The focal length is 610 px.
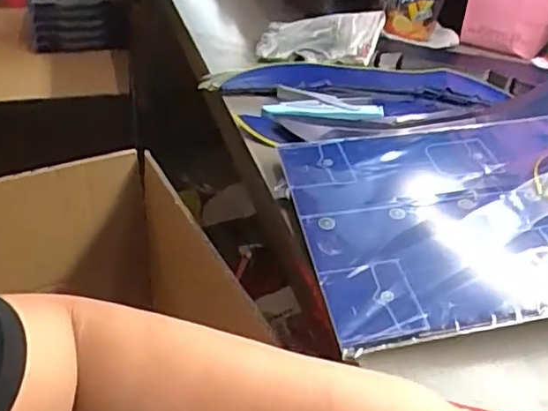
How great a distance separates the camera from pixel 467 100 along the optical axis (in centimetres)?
82.6

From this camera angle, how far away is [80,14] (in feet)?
6.289

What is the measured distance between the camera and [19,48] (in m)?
2.133

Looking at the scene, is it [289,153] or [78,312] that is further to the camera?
[289,153]

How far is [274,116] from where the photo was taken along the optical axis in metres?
0.770

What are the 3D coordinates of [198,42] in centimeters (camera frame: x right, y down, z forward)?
(-12.7, -27.6, 102.8)

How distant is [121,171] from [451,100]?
19.38 inches

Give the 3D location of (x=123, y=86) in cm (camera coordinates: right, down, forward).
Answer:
(-48.3, -38.2, 196.0)

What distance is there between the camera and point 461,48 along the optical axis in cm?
100.6

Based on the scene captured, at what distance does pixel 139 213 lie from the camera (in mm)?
974

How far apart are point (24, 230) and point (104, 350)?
2.488 ft

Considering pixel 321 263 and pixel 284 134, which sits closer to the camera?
pixel 321 263

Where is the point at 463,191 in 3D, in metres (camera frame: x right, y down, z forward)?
(0.192, -0.014, 0.621)

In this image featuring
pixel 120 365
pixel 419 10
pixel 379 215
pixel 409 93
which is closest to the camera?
pixel 120 365

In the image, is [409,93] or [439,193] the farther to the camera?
[409,93]

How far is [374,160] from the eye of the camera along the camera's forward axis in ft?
2.276

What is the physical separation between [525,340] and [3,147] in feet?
5.355

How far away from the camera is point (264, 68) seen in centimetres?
91.1

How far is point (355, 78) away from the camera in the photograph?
882 millimetres

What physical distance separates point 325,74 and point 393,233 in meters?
0.379

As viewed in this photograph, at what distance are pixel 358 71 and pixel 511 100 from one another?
21.5 cm

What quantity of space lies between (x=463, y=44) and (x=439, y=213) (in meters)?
0.505

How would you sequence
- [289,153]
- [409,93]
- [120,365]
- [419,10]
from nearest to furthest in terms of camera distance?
[120,365] < [289,153] < [409,93] < [419,10]
